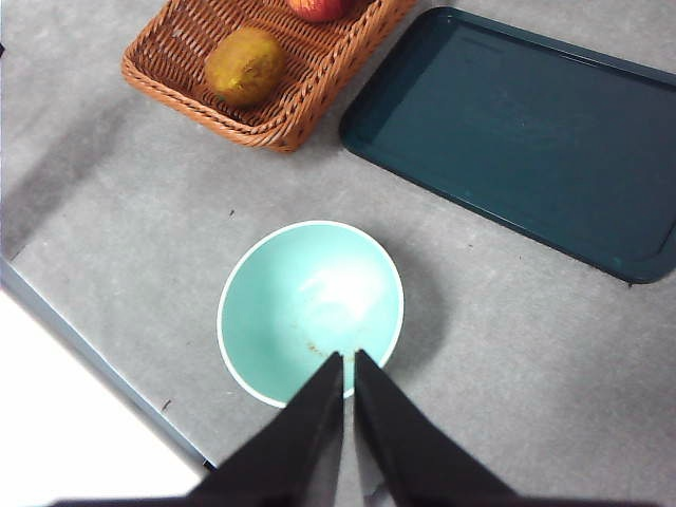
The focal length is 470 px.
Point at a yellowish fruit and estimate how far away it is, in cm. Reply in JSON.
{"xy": [244, 66], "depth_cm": 39.2}
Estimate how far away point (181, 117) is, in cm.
45.9
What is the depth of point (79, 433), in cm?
35.5
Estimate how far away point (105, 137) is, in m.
0.472
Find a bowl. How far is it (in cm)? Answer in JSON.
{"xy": [310, 313], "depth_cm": 35.2}
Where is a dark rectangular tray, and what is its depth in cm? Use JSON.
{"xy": [518, 137], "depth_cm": 36.4}
